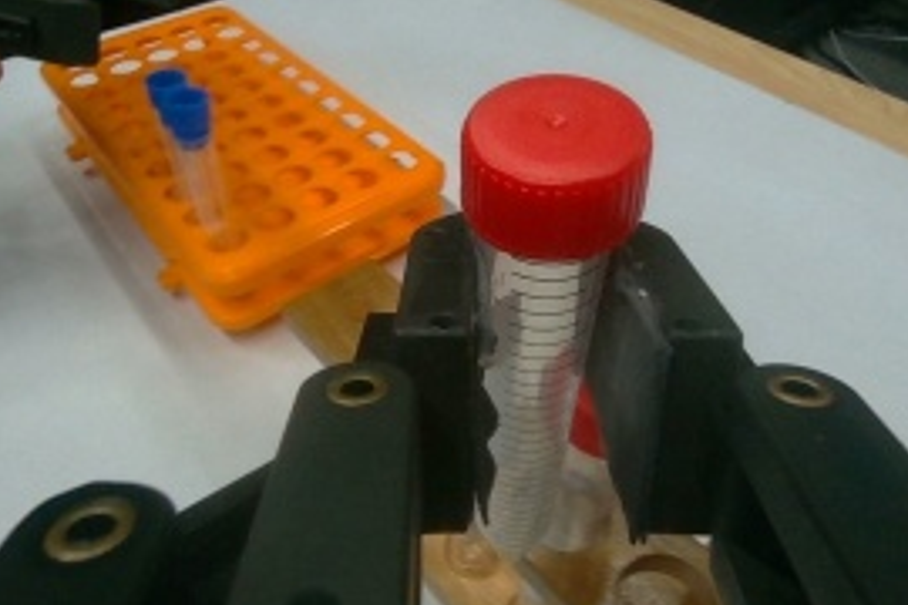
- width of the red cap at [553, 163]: 1.7 centimetres.
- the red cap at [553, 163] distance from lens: 6.5 centimetres.
